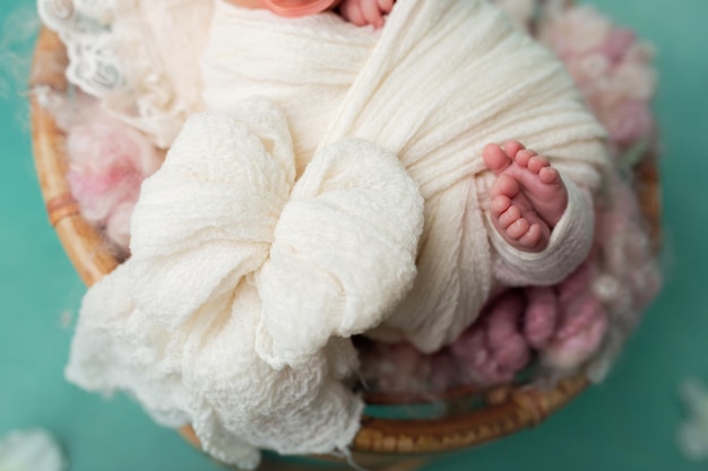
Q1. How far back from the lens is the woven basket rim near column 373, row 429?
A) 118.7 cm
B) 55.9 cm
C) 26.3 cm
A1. B

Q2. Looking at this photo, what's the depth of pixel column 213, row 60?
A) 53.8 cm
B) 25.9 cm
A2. A

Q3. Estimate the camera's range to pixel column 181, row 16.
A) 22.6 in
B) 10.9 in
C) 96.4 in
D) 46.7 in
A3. A

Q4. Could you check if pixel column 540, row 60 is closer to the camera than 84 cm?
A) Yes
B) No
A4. A

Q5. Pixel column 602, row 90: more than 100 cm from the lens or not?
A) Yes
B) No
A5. B

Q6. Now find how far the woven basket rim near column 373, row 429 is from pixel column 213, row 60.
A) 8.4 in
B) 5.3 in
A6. A

